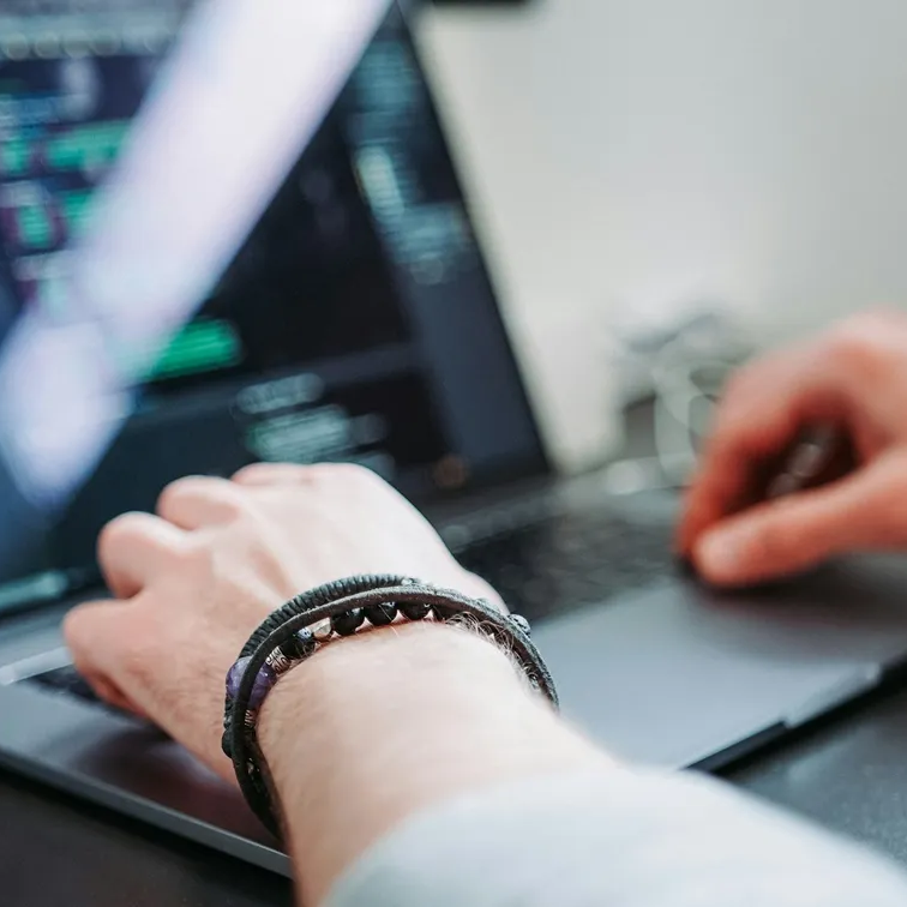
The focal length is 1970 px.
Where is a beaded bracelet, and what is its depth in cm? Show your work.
Location: (336, 623)
Opposite edges: (223, 707), (485, 601)
Span in the image = sqrt((485 - 223)^2 + (707 - 601)^2) = 283 px
Actual span: about 6.3 cm
Distance from the camera = focal length * actual span / span in the image = 1970 * 6.3 / 283 = 43.9 cm
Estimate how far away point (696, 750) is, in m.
0.472
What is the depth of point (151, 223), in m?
0.653
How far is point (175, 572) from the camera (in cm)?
49.9
